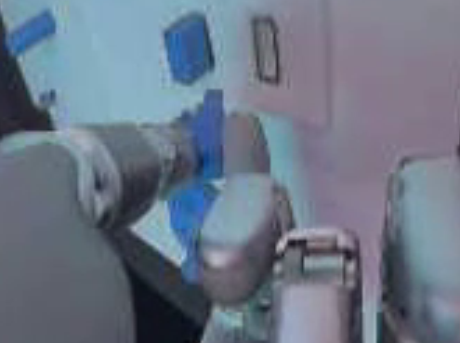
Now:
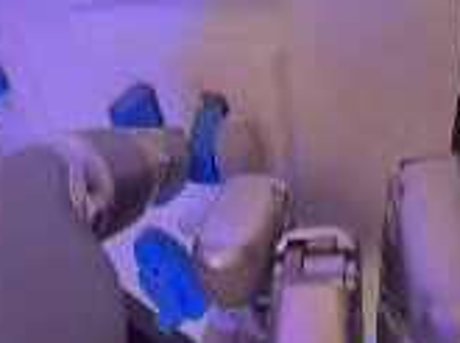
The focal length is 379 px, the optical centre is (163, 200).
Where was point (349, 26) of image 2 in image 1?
out of view
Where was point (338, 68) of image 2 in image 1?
out of view
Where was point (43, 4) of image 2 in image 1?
out of view
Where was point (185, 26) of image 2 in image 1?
out of view
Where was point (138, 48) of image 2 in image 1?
out of view
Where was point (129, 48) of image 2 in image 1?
out of view
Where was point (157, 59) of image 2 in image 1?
out of view
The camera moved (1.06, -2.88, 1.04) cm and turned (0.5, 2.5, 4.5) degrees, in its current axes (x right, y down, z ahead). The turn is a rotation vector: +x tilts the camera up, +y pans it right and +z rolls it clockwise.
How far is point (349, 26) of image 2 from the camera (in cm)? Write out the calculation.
Same point in image 1: out of view, so can't triangulate
Depth ≈ 9.2 cm
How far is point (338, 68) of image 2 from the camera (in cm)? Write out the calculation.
Same point in image 1: out of view, so can't triangulate
Depth ≈ 10.1 cm
